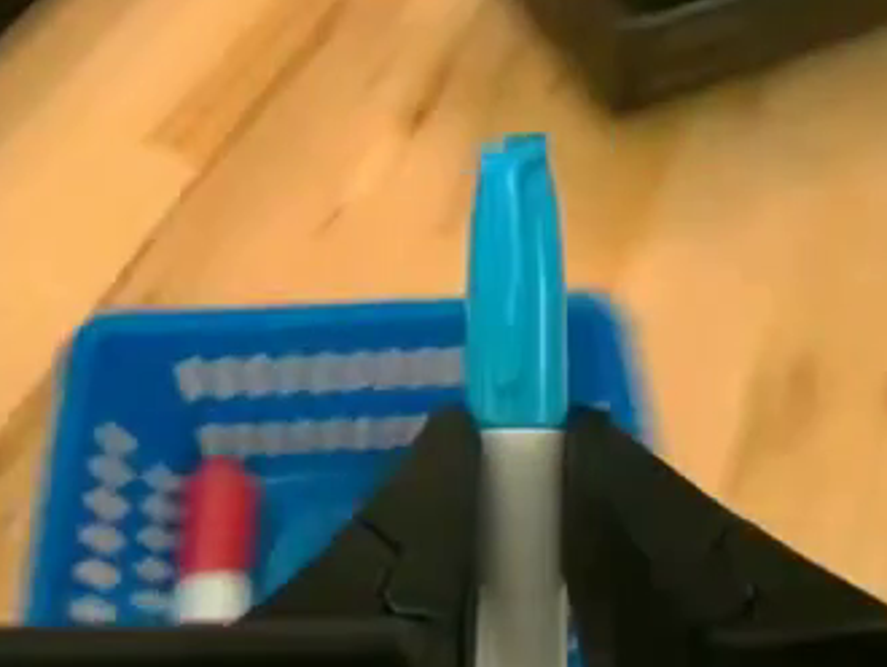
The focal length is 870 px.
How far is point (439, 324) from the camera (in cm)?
18.4
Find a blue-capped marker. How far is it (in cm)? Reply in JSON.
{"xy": [514, 321], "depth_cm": 10.0}
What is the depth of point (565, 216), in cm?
26.3
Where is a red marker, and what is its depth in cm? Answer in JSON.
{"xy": [213, 536], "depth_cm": 19.2}
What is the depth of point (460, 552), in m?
0.070
